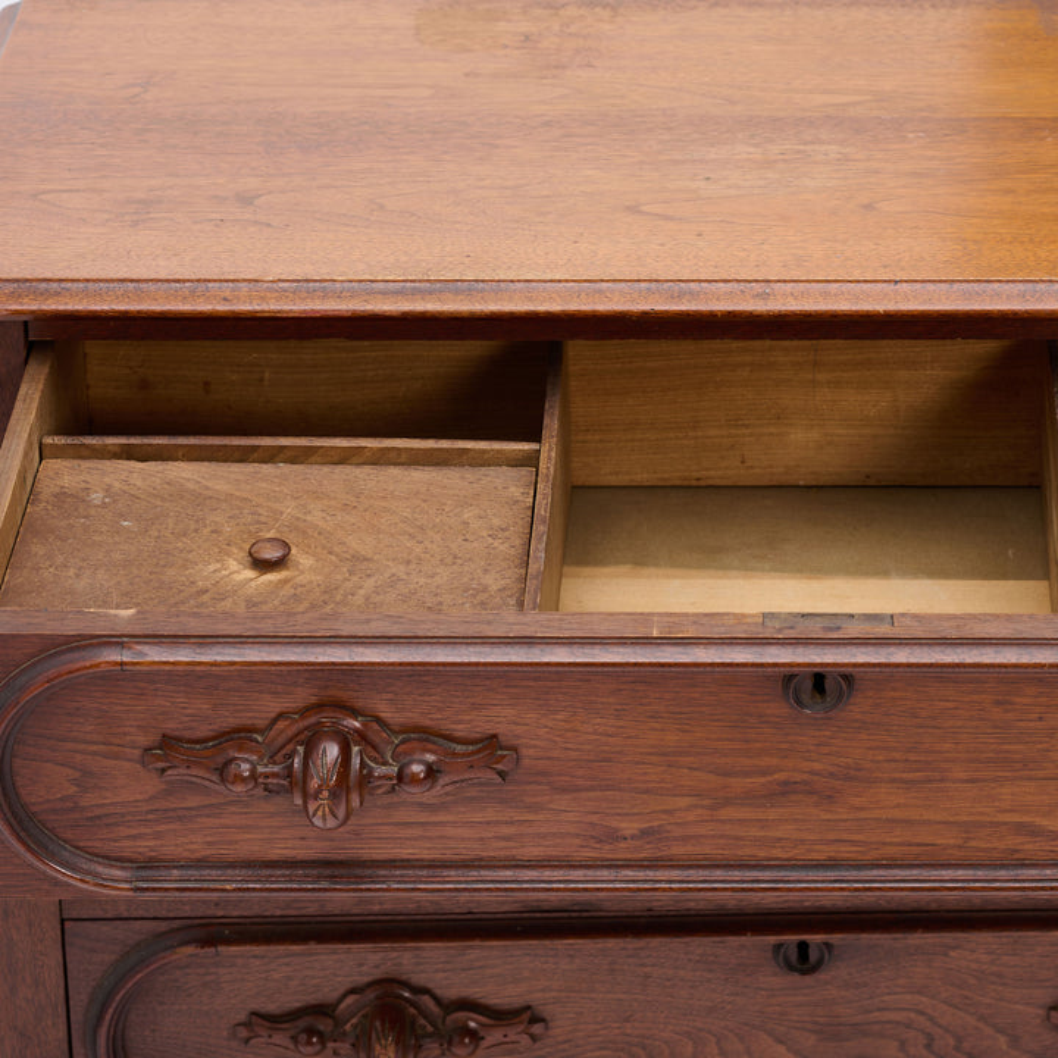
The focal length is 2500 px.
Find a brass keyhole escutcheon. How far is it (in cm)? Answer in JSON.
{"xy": [817, 691], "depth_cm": 117.7}
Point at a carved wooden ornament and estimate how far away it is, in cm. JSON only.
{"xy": [329, 761], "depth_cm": 118.0}
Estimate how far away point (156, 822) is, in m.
1.218
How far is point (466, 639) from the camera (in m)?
1.154
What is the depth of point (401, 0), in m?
1.501
